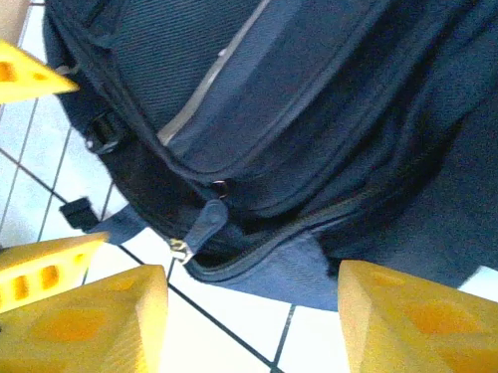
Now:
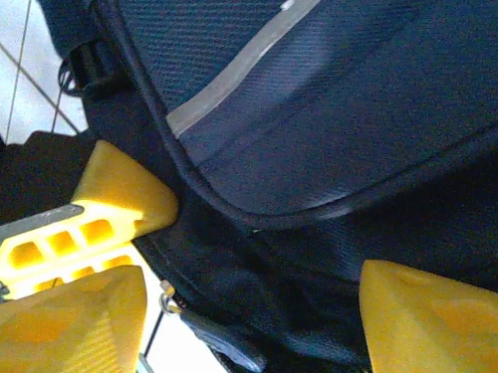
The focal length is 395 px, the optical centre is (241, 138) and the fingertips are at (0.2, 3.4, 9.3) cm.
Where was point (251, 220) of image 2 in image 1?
[213, 176]
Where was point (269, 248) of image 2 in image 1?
[226, 192]
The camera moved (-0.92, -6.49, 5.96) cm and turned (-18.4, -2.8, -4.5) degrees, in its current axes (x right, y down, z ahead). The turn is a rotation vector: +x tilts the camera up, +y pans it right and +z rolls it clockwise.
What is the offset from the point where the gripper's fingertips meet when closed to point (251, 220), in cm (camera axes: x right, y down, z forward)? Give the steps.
Same point in image 1: (213, 176)
Lens distortion: small
Corrected for the turn = (213, 176) rotated by (18.4, 2.8, 4.5) degrees = (234, 46)
Shift in y = 46 - 220 = -174 px
Pixels from centre = 46 - 138 = -92 px
Depth = (focal length * move down - pixels from centre * move ahead) / shift = (395 * (-6.49) - (-92) * 5.96) / (-174) = (-2563.55 - (-548.32)) / (-174) = -2015.23 / (-174) = 11.6 cm
Right of the camera = (x - centre x) * depth / focal length = (251 - 241) * 11.6 / 395 = 0.3 cm
Down from the camera = (y - centre y) * depth / focal length = (220 - 138) * 11.6 / 395 = 2.4 cm
From the fingertips = (right, down, depth) - fingertips = (0.3, 2.4, 11.6) - (0.2, 3.4, 9.3) = (0.1, -1.0, 2.3) cm
Between the fingers? no
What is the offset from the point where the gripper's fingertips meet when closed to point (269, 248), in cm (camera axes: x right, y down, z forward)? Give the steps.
Same point in image 1: (226, 192)
Lens distortion: small
Corrected for the turn = (226, 192) rotated by (18.4, 2.8, 4.5) degrees = (246, 63)
Shift in y = 63 - 248 = -185 px
Pixels from centre = 63 - 138 = -75 px
Depth = (focal length * move down - pixels from centre * move ahead) / shift = (395 * (-6.49) - (-75) * 5.96) / (-185) = (-2563.55 - (-447)) / (-185) = -2116.55 / (-185) = 11.4 cm
Right of the camera = (x - centre x) * depth / focal length = (269 - 241) * 11.4 / 395 = 0.8 cm
Down from the camera = (y - centre y) * depth / focal length = (248 - 138) * 11.4 / 395 = 3.2 cm
From the fingertips = (right, down, depth) - fingertips = (0.8, 3.2, 11.4) - (0.2, 3.4, 9.3) = (0.6, -0.2, 2.1) cm
Between the fingers? no
